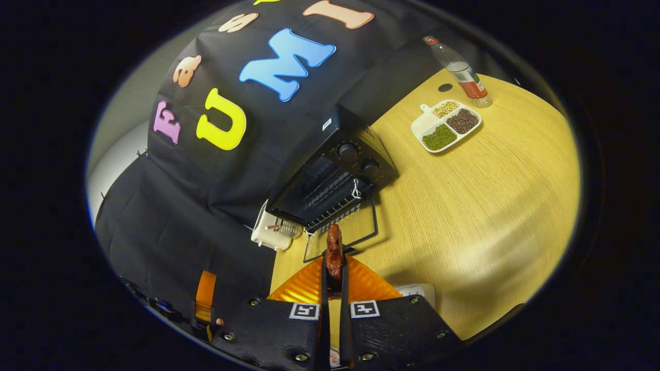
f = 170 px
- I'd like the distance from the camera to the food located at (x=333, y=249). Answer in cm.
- 12.0 cm
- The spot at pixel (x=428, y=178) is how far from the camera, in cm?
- 29.0 cm
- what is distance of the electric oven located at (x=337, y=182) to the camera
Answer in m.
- 0.518 m
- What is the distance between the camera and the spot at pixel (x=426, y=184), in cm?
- 28.8 cm
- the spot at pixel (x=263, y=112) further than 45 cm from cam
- yes
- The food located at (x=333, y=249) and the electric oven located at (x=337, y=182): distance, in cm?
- 40.6 cm
